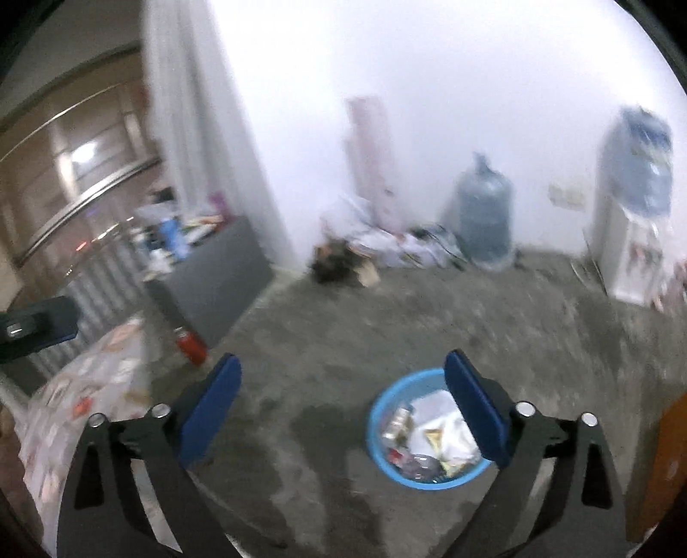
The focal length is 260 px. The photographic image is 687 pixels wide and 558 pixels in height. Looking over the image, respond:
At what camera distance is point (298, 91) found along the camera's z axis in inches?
43.47

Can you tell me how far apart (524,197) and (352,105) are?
90.3cm

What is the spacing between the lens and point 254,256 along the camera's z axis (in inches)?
51.03

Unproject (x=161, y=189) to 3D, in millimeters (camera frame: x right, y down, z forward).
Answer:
(-1153, -601, 1332)

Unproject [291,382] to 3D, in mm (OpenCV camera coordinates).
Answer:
(-167, 334, 841)

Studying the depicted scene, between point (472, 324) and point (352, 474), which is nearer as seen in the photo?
point (352, 474)

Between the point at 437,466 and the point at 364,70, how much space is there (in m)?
1.548

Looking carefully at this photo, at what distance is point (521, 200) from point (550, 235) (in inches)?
8.90

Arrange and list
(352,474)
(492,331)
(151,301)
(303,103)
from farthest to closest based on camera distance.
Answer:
(151,301) → (303,103) → (492,331) → (352,474)

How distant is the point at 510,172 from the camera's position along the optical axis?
0.917 metres

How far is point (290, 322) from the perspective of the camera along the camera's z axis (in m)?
1.106

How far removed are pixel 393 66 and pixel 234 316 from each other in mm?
1436

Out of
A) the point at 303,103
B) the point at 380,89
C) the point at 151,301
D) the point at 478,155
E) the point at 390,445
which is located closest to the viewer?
the point at 390,445

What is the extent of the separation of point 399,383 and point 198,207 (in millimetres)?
1344

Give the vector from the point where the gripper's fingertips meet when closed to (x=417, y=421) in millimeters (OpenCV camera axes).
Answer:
(153, 240, 332)

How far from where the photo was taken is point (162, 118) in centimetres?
94.9

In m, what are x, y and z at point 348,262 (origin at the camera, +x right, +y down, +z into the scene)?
(0.033, -0.099, 1.216)

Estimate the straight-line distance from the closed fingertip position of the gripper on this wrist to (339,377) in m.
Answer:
0.733

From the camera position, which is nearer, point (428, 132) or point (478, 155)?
point (478, 155)

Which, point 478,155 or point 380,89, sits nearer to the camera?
point 478,155

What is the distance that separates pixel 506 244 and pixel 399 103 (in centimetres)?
82.3

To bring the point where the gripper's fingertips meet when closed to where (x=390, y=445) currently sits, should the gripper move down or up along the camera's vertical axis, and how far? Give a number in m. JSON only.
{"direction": "down", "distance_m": 0.269}

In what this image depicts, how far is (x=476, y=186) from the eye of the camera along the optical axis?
90.0 centimetres

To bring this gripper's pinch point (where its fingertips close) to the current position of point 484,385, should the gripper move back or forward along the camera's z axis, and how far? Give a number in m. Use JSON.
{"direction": "back", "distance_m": 0.045}

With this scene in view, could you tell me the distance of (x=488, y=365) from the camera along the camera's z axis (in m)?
0.673

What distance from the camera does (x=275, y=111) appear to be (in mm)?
1056

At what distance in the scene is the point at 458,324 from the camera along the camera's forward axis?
0.842 meters
